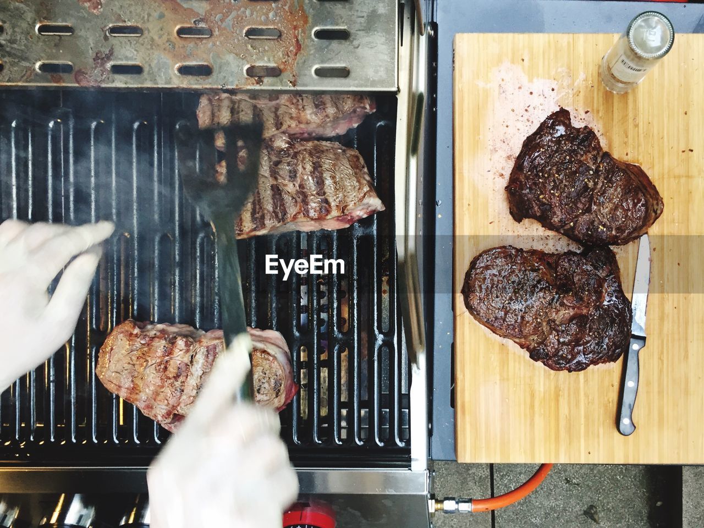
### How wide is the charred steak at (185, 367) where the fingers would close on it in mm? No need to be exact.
112

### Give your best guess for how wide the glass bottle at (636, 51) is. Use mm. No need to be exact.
43

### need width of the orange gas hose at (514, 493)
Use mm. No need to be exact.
13

